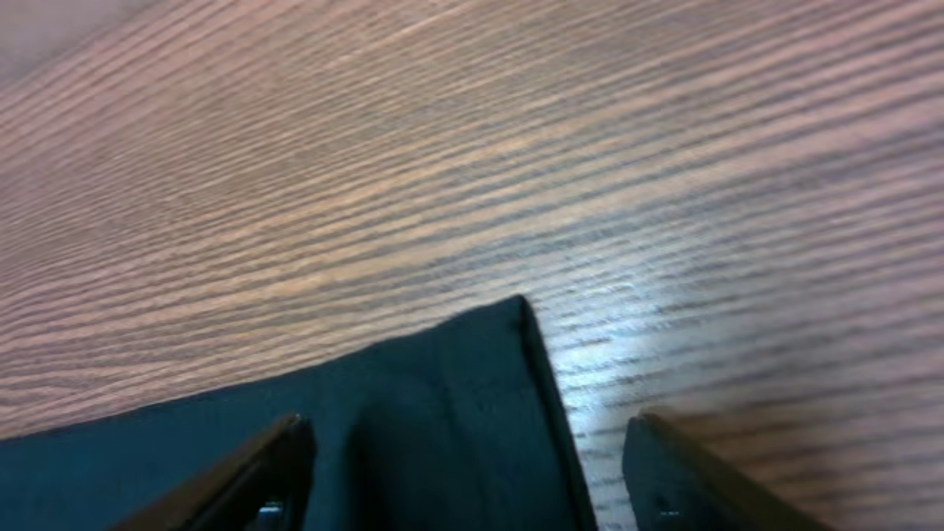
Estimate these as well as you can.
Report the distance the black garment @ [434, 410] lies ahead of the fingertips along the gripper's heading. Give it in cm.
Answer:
about 1.9 cm
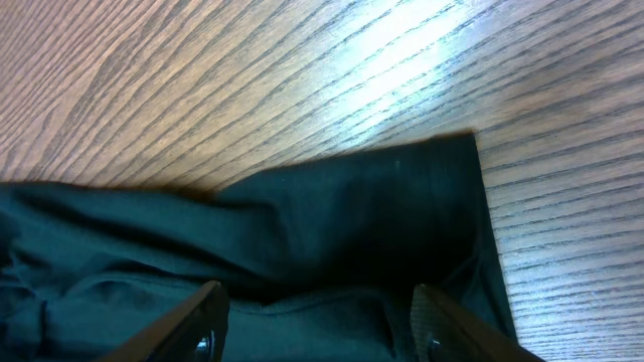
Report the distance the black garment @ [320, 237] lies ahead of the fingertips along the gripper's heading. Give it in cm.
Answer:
about 7.9 cm
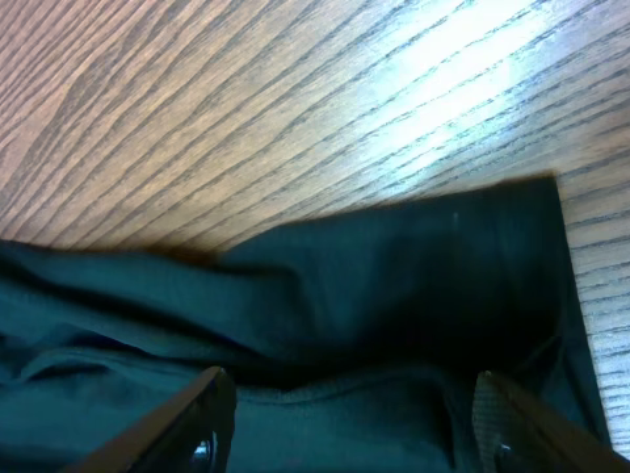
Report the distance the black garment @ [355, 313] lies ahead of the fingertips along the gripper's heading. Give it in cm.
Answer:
about 8.0 cm
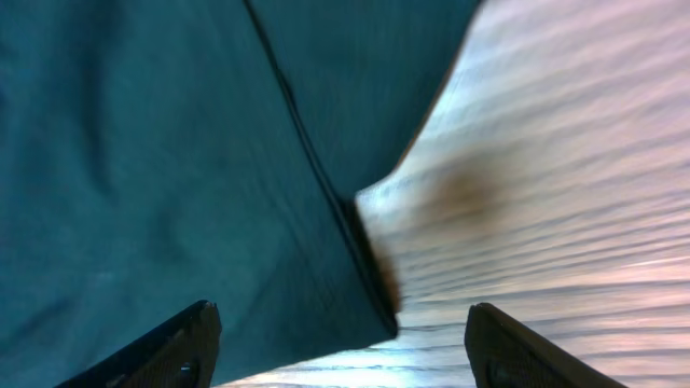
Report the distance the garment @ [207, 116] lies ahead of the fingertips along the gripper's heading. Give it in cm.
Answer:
about 6.5 cm
